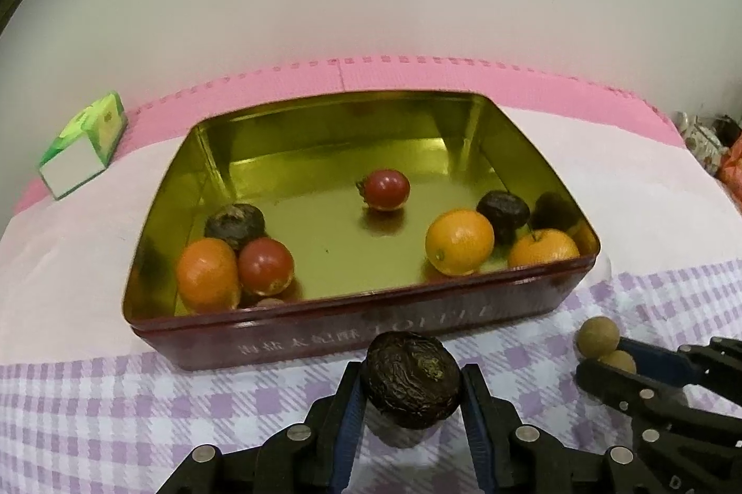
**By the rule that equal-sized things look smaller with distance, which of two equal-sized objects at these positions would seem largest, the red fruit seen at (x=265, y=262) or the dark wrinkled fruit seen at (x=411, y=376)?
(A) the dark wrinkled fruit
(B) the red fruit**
A

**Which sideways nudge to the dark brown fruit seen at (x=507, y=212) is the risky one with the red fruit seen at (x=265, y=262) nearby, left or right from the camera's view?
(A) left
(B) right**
A

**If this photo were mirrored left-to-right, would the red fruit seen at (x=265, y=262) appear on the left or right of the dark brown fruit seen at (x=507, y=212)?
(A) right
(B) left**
A

